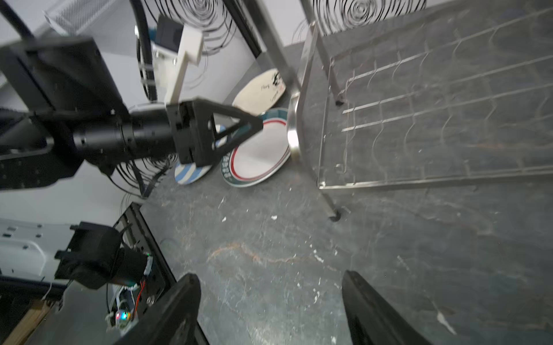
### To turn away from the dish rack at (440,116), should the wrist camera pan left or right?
Left.

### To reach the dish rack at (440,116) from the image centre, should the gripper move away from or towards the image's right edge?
Towards.

